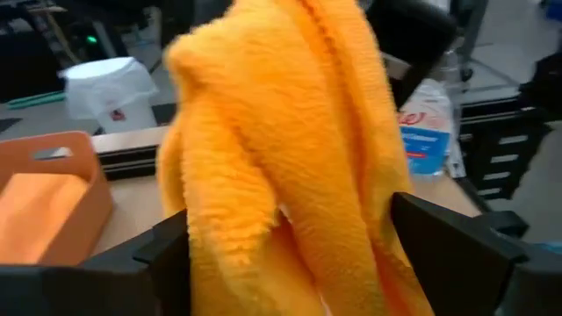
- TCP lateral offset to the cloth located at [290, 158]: 0.3 inches to the left
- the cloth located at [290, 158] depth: 3.0 inches
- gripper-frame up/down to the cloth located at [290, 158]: 1.2 inches up
